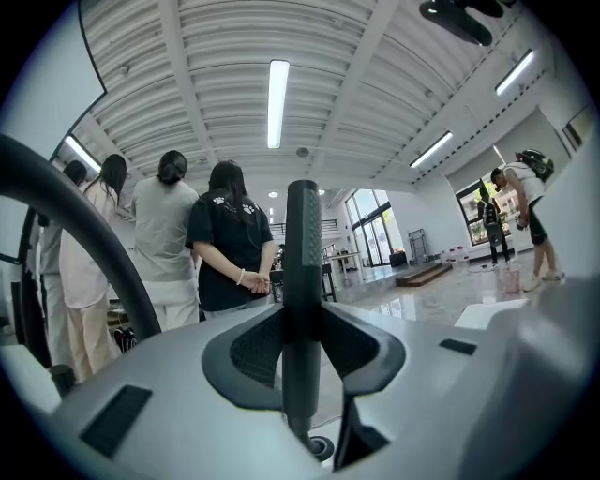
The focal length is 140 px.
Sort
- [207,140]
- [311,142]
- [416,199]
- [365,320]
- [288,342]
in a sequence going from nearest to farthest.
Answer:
[365,320] → [288,342] → [207,140] → [311,142] → [416,199]

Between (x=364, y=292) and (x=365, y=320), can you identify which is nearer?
(x=365, y=320)

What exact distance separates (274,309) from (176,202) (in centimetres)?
78.1

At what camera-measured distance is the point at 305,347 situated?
0.09m

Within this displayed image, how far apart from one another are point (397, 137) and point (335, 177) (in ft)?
5.20

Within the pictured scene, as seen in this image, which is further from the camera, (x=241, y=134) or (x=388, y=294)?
(x=388, y=294)

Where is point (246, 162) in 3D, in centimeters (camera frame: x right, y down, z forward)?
(-99.8, -138.2, 238.5)

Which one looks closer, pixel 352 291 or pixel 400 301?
pixel 400 301

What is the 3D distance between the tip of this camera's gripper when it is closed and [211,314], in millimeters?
696

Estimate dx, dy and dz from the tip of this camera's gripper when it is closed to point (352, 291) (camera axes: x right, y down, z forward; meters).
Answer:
(1.033, 1.035, 2.498)

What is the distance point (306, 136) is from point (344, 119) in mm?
664

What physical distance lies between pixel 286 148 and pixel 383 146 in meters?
1.95

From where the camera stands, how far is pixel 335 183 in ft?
10.19

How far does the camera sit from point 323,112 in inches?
63.82

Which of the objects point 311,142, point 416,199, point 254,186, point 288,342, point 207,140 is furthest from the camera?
point 416,199

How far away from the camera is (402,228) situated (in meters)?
4.42

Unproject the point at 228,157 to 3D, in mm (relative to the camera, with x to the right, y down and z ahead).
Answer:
(-1268, -1400, 2183)

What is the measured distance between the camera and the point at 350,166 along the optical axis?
2.89 m

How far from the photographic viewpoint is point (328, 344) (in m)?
0.09

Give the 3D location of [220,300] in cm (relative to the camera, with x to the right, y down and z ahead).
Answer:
(-36.3, 29.7, 57.2)

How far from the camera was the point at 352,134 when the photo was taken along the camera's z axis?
2.04m

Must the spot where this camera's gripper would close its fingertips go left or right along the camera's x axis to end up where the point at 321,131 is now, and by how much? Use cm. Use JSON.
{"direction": "right", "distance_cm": 34.0}

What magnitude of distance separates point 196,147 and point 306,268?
108.84 inches

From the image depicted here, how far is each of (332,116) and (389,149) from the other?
1.60 meters

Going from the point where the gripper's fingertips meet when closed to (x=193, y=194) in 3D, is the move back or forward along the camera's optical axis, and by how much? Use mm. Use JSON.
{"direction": "forward", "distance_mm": 531}

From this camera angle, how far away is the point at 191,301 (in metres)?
0.55

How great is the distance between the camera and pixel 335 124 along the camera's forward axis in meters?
1.70
